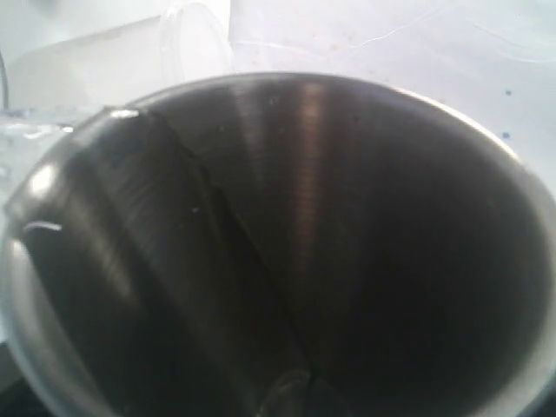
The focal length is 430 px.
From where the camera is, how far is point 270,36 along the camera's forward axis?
754mm

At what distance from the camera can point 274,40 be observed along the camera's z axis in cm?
74.8

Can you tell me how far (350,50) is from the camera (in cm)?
71.0

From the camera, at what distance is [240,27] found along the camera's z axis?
2.569 ft
